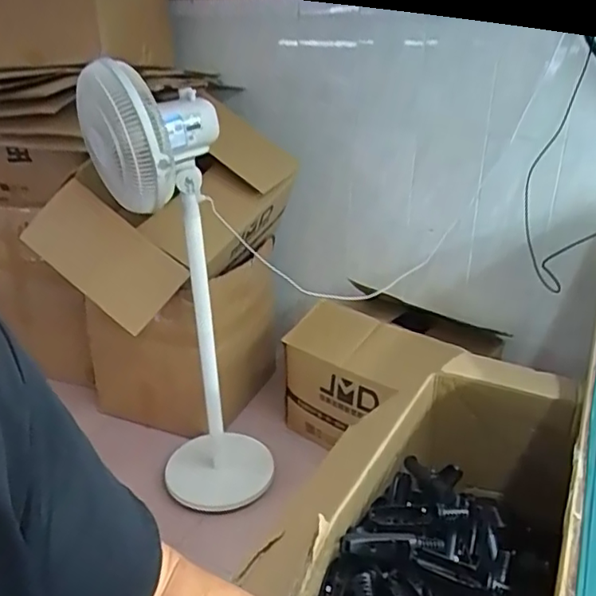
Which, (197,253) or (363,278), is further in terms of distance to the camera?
(363,278)

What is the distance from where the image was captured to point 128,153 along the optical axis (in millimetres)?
1089

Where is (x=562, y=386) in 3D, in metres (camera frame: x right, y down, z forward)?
(0.455, 0.152, 1.004)

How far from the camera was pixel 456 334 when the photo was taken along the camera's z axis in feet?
5.730

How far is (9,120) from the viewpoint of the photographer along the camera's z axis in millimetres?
1545

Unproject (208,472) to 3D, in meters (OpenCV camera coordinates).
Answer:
(-0.248, 0.482, 1.616)

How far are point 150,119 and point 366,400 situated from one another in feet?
2.859

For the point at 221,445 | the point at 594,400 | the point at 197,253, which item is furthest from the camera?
the point at 221,445

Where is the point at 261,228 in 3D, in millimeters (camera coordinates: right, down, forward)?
(-109, -209, 1747)

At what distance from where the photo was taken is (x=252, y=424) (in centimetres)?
214.7

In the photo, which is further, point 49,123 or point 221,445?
point 221,445

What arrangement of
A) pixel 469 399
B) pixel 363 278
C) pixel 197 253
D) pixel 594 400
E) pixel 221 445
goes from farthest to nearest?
pixel 363 278 > pixel 221 445 > pixel 197 253 > pixel 469 399 > pixel 594 400

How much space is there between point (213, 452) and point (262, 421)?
0.509 m

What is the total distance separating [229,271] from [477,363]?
2.596ft

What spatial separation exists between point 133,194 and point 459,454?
765mm

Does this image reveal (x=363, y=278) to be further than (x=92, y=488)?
Yes

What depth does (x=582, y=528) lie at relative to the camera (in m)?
0.468

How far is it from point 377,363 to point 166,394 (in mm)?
632

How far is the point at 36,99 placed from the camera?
149.0cm

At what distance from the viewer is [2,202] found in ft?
6.377

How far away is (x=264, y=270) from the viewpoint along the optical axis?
1.663m

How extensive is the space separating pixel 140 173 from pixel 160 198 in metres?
0.063

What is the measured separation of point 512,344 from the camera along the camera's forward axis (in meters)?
1.677
